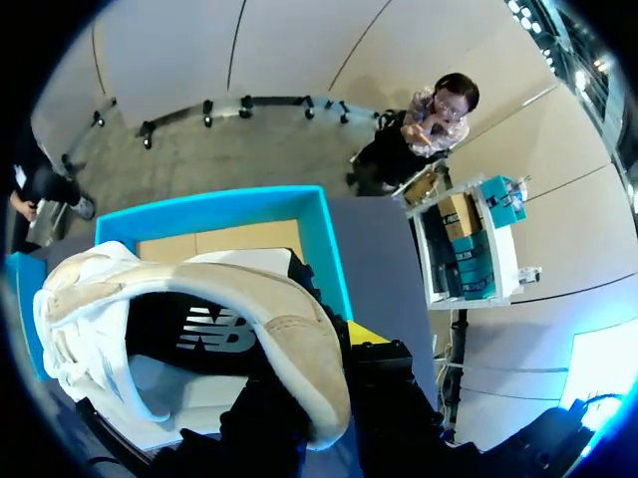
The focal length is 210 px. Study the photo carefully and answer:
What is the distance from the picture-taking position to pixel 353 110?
5.619 feet

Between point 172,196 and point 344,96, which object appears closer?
point 172,196

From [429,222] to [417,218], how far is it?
108 millimetres

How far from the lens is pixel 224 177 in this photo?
3.709 feet

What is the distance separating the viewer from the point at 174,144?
1.015 metres

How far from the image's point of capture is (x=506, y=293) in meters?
0.911

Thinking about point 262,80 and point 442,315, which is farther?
point 442,315

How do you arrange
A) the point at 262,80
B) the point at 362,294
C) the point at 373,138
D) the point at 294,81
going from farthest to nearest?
1. the point at 373,138
2. the point at 294,81
3. the point at 262,80
4. the point at 362,294

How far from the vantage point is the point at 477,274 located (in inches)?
43.74

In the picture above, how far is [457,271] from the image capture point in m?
1.252

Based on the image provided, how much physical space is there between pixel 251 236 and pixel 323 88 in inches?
63.61

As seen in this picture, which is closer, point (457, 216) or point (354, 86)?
point (457, 216)

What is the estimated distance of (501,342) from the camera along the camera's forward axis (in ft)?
3.841

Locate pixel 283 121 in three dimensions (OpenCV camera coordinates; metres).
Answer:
(-0.387, -0.960, 1.405)

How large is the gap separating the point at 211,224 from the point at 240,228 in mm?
63

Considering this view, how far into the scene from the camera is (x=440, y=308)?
4.302 feet

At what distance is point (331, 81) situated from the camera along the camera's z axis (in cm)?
130.6

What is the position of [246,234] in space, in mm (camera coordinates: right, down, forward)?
(-167, -20, 382)

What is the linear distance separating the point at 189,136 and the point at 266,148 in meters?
0.595

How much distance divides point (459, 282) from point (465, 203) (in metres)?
0.535

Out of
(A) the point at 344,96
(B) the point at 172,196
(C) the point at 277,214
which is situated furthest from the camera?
(A) the point at 344,96

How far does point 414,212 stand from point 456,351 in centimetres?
134.7

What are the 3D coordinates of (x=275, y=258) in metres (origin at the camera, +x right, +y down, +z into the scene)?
(-0.037, 0.009, 0.131)
